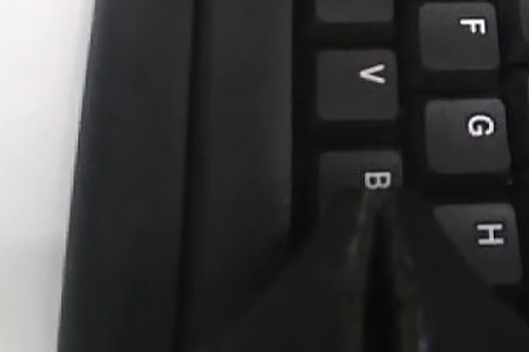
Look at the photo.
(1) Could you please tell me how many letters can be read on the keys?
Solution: Five letters
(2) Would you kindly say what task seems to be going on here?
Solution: The gripper seems to be reaching for or pressing a key on a keyboard.
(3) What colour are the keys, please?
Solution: Black or dark grey
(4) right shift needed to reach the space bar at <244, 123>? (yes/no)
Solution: no
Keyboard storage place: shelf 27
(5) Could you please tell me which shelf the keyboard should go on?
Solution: The keyboard should go on shelf 27.
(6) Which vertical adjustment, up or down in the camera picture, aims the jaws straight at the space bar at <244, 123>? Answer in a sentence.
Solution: For the fingers to point right at the space bar at <244, 123>, the wrist-cam view says move up.
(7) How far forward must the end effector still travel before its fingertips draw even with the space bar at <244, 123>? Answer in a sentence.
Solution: For the fingertips to be even with the space bar at <244, 123>, the arm must advance 2.0 centimeters.
